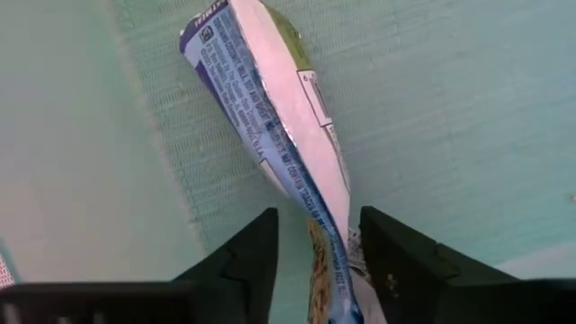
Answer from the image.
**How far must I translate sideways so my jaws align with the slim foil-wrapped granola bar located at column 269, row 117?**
It's 1.6 centimetres left.

